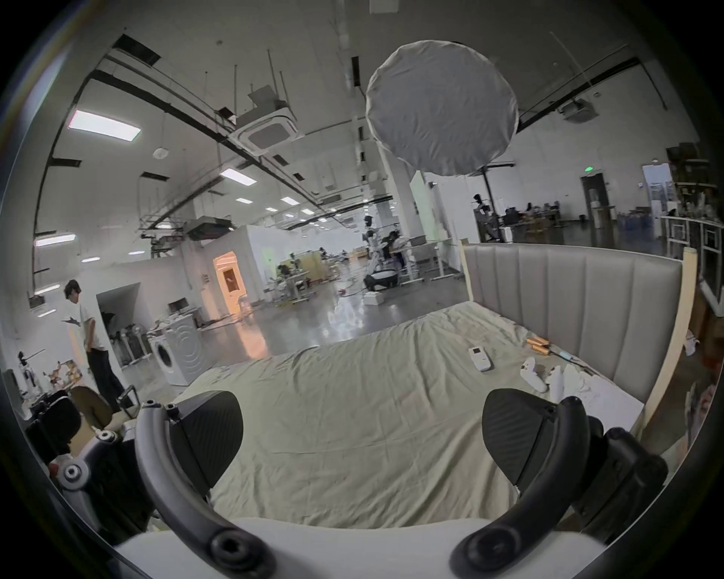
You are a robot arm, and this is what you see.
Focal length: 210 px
* **lens-to-point <249, 157> distance (m):** 3.68
* **camera-to-point <463, 212> distance (m):** 2.69
* **closer to camera (point <214, 247> vs point <458, 184>):** point <458, 184>
* **camera proximity point <294, 138> vs point <190, 369>:** point <190, 369>
* **point <464, 286> range from camera (m):** 3.09
* **estimated 3D distance, point <214, 247> to point <464, 286> (m):** 8.05
* **Euclidean point <463, 212>–point <458, 184> (m):** 0.40
